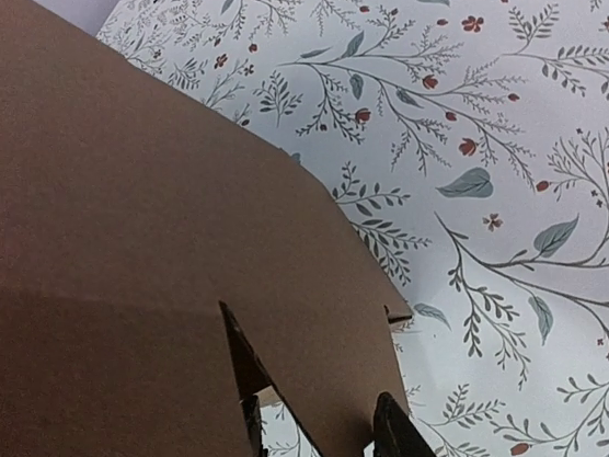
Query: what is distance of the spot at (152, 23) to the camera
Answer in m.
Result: 0.434 m.
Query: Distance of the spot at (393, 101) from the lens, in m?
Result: 0.243 m.
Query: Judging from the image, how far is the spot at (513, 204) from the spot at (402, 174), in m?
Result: 0.072 m.
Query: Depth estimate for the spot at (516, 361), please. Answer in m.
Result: 0.176 m.
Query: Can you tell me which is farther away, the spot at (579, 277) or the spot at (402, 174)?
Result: The spot at (402, 174).
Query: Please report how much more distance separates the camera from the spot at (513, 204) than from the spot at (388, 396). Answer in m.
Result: 0.106 m.
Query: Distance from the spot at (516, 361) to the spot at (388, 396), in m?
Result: 0.134 m.
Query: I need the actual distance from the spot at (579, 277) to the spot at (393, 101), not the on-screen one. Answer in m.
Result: 0.166 m.
